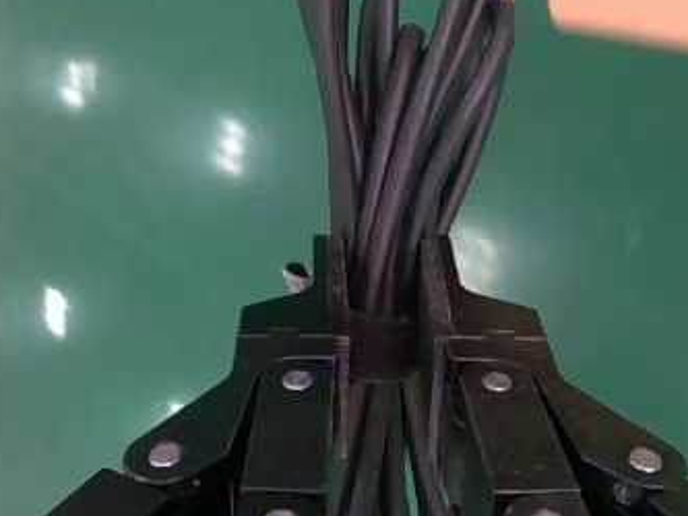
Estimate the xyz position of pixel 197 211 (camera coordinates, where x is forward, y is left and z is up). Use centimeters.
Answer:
(78.8, 12.9, 4.1)

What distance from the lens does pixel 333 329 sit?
14.2 centimetres

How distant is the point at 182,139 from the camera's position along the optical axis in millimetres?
790

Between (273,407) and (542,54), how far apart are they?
44.2cm

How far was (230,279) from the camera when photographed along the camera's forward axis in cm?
76.3

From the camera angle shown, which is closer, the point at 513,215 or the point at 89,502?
the point at 89,502

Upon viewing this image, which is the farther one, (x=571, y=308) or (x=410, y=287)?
(x=571, y=308)

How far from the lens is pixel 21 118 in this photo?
101.0 cm

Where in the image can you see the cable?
(412, 56)

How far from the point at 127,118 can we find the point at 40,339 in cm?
33.8

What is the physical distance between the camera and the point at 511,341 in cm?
13.6

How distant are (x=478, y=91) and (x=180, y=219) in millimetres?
674

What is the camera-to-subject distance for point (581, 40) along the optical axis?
500 millimetres

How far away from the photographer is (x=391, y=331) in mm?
156

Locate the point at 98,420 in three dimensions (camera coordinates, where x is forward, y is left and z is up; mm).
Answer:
(972, 267, -176)

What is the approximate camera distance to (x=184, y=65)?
770mm

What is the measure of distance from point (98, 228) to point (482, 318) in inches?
32.22

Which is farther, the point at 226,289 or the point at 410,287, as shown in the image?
the point at 226,289
